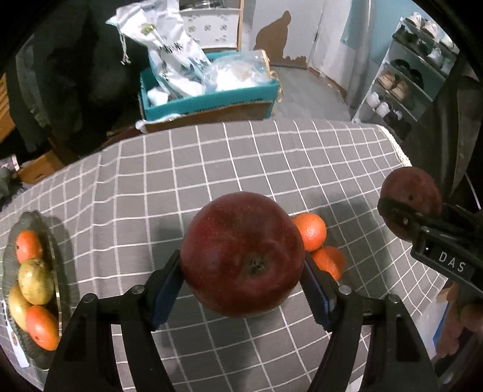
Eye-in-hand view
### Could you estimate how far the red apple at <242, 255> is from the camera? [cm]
7.5

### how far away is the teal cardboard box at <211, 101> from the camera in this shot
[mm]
379

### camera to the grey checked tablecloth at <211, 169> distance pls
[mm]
247

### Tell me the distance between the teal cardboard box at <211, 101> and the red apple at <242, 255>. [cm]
40.3

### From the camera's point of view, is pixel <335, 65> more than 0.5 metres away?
Yes.

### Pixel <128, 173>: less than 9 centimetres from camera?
No.

